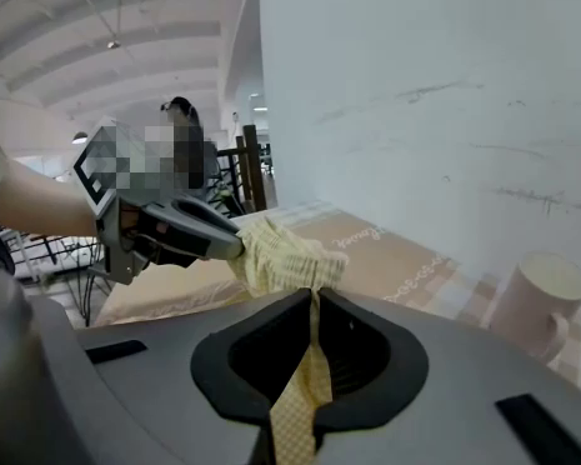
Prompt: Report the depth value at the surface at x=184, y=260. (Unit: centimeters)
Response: Approximately 20.6 centimeters

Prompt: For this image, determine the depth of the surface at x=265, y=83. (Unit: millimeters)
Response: Approximately 910 millimeters

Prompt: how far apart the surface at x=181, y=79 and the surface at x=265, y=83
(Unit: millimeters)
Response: Approximately 4752 millimeters

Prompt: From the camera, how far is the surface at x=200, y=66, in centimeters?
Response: Approximately 354.4 centimeters

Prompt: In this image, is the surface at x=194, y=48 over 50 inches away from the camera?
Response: Yes

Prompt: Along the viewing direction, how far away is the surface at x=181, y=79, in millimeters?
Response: Approximately 3553 millimeters

